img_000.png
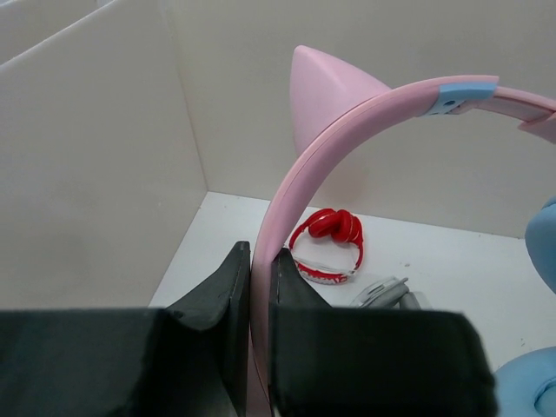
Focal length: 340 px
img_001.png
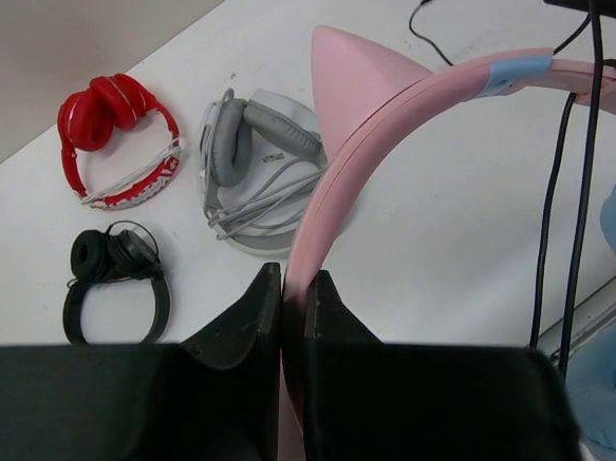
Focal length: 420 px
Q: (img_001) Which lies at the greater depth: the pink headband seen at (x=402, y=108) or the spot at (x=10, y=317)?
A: The spot at (x=10, y=317) is deeper.
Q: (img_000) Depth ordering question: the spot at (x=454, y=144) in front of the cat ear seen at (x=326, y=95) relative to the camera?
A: no
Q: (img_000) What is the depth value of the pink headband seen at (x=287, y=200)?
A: About 123 mm from the camera.
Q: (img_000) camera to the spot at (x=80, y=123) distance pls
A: I'd estimate 496 mm.
